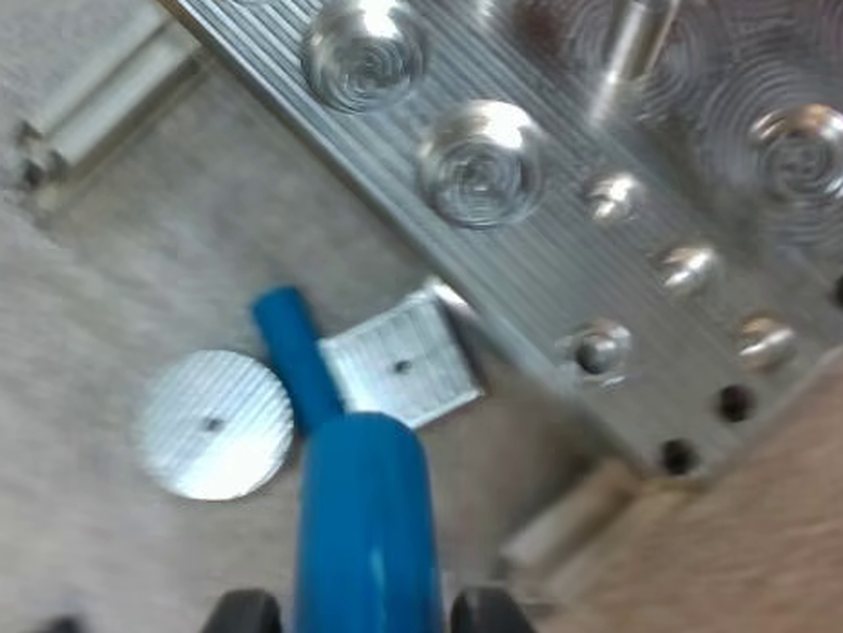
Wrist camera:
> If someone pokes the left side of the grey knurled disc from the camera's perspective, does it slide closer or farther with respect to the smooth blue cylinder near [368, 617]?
closer
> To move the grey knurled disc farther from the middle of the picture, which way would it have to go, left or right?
left
